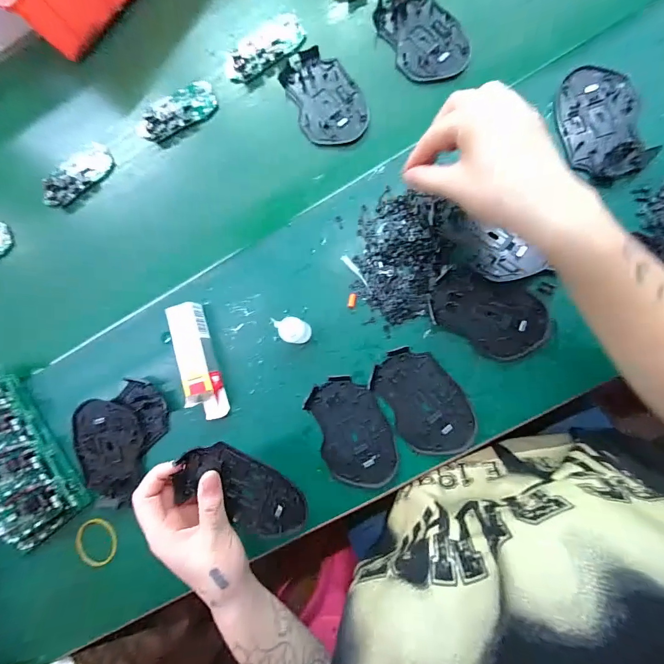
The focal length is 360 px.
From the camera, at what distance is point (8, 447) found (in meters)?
0.40

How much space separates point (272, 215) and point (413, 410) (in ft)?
0.88

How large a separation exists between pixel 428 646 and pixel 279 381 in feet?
0.82

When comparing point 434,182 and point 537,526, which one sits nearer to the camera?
point 537,526

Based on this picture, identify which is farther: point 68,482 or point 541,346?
point 68,482

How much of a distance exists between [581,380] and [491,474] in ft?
0.43

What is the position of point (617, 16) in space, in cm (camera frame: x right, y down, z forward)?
(28.3, -31.2, 35.7)

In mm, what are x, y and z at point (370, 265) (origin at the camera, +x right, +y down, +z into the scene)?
(41, -70, 377)

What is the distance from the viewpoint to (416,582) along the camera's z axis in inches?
9.69

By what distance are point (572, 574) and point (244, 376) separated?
31.1cm

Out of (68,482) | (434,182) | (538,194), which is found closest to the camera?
(538,194)

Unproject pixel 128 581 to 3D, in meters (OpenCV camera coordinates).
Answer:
(-0.325, 0.398, 0.575)

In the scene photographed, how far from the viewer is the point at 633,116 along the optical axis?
34.8cm

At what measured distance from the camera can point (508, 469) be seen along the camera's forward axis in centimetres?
34.5

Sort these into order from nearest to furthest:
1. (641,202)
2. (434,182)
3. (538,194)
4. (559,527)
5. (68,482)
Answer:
(559,527), (538,194), (434,182), (641,202), (68,482)

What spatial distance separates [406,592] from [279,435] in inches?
7.45

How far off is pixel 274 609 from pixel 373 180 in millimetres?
435

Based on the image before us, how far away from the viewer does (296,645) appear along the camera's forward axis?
34.0 centimetres

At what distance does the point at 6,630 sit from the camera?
454 millimetres

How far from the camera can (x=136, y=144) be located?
1.428 ft

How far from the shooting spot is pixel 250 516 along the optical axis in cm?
31.3

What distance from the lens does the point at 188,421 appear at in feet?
1.31

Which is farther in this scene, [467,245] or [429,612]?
[467,245]
